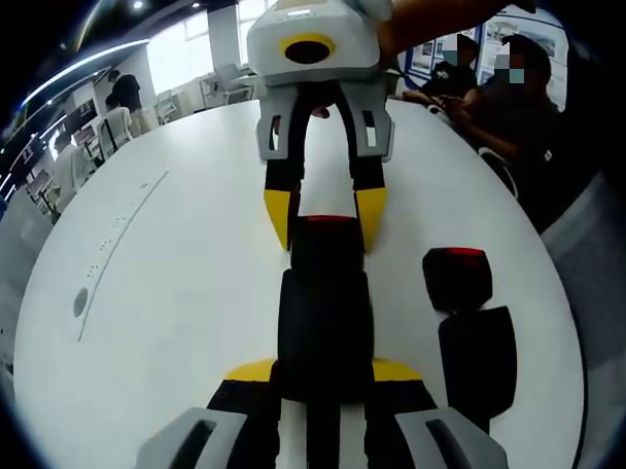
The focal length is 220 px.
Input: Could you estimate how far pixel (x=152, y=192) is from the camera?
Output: Roughly 10.3 in.
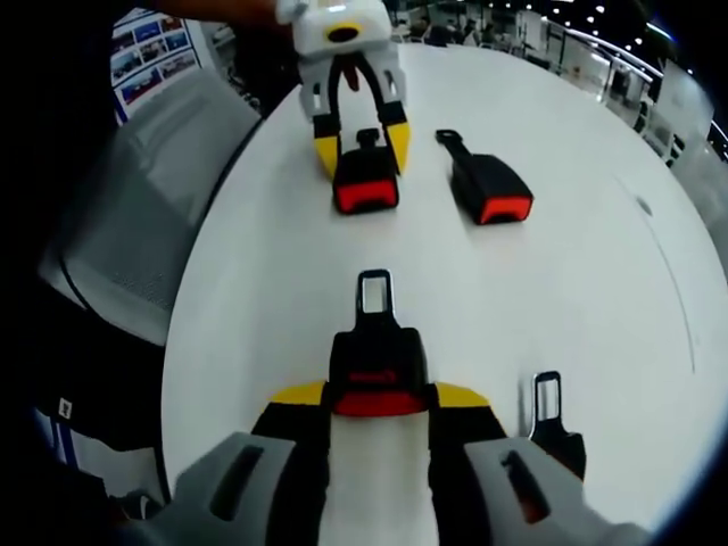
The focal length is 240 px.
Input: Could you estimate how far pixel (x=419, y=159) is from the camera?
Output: Roughly 8.6 in.
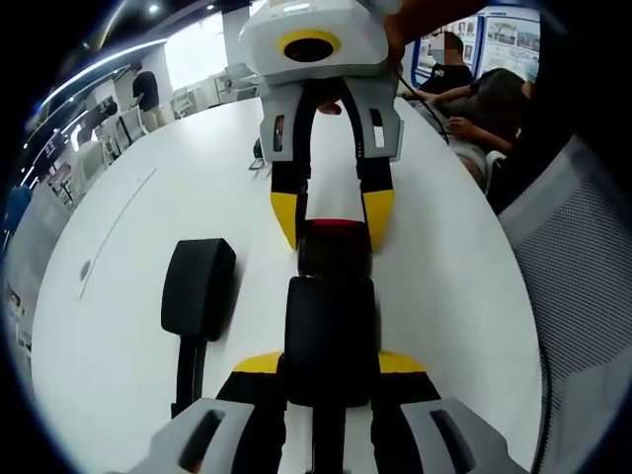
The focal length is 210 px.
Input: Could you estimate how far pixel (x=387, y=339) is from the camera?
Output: Roughly 4.9 in.
